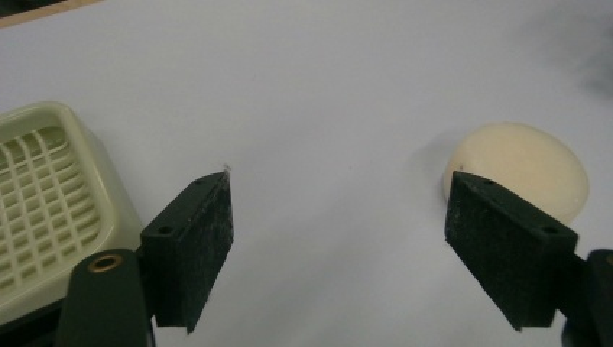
(1) Need the closer of the soap @ (518, 166) and the surface at (597, 112) to the camera.
Solution: soap @ (518, 166)
(2) Need the closer of the surface at (38, 164) and the surface at (418, 308) to the camera.
Solution: surface at (418, 308)
(3) Need the closer of the surface at (532, 70) and the dish @ (44, 195) to the camera.
Solution: dish @ (44, 195)
(4) Need the closer of the surface at (71, 152) and the surface at (208, 271) to the camera.
Solution: surface at (208, 271)
